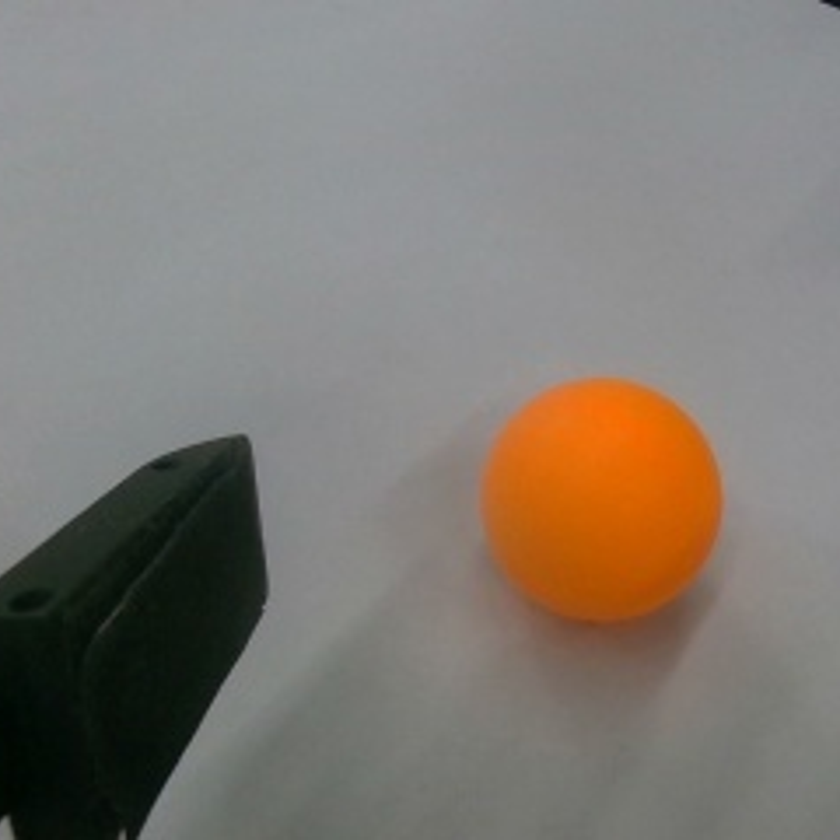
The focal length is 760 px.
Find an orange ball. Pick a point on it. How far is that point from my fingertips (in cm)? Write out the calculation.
Where the fingertips would meet: pixel (586, 470), depth ≈ 11.4 cm
Orange ball: pixel (600, 488), depth ≈ 11.0 cm
Ahead = object depth − fingertip depth = 11.0 − 11.4 = -0.4 cm
Right of the fingertips ≈ 0.2 cm
Down from the fingertips ≈ 0.2 cm
Straight-line distance = √(ahead² + right² + down²) = √((-0.4)² + 0.2² + 0.2²) = 0.5 cm
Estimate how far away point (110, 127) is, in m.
0.213
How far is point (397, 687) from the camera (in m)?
0.122
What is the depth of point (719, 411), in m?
0.177
